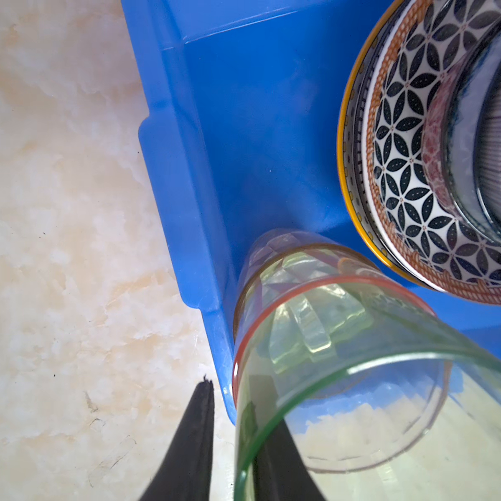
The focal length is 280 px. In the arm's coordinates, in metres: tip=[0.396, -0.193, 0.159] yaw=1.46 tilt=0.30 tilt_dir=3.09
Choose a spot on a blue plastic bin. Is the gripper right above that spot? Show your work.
Blue plastic bin: pixel (245, 67)
Where the gripper would land: (227, 327)
Offset right in the picture ≈ 0.012 m
Offset up in the picture ≈ 0.149 m
Picture right, in the arm's axes = (cos(yaw), sin(yaw)) = (cos(1.46), sin(1.46)) = (0.111, 0.994)
Picture up, in the arm's axes = (-sin(yaw), cos(yaw)) = (-0.994, 0.111)
Move = offset right × picture right + offset up × picture up = 0.012 × (0.111, 0.994) + 0.149 × (-0.994, 0.111) = (-0.147, 0.028) m
Goal = tip + move = (0.396, -0.193) + (-0.147, 0.028) = (0.249, -0.165) m
Length of the move = √((-0.147)² + 0.028²) = 0.150 m
Lined up (within 0.02 m)? 0.150 ≥ 0.02, so no
